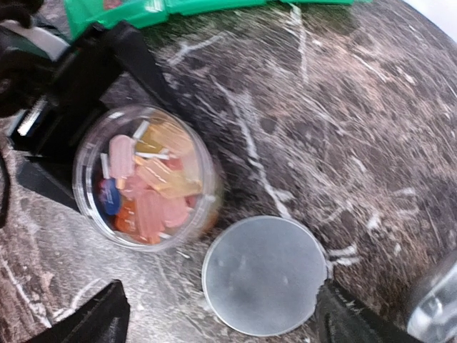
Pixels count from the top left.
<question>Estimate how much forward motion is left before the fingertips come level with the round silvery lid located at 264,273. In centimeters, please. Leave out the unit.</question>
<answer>4.5</answer>
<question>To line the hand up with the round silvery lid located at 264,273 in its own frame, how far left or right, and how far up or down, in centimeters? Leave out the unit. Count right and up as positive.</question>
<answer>+2.8, -3.8</answer>
